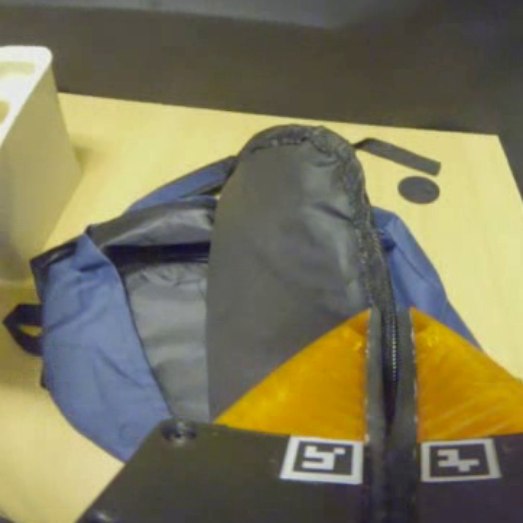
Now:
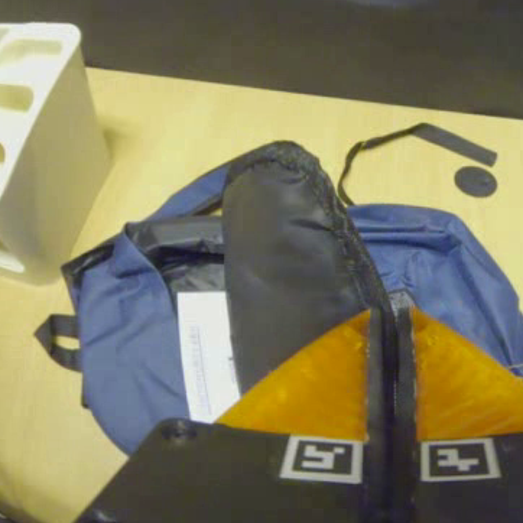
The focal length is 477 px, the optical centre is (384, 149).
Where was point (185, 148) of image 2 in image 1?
[149, 161]
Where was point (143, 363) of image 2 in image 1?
[98, 347]
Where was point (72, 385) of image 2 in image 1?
[34, 369]
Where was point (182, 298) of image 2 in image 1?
[133, 290]
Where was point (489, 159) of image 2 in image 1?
[432, 169]
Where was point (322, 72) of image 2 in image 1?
[274, 93]
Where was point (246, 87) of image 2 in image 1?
[206, 109]
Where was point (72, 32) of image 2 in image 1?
[45, 54]
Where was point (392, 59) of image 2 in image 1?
[337, 78]
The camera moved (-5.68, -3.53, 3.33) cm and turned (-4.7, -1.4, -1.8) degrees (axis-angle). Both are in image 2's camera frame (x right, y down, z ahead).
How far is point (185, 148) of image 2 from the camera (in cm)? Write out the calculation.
In image 1: (149, 161)
Lens distortion: too large to triangulate
Depth by eye ≈ 57.9 cm
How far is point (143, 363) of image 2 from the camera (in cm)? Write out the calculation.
In image 1: (98, 347)
Lens distortion: too large to triangulate
Depth by eye ≈ 33.1 cm
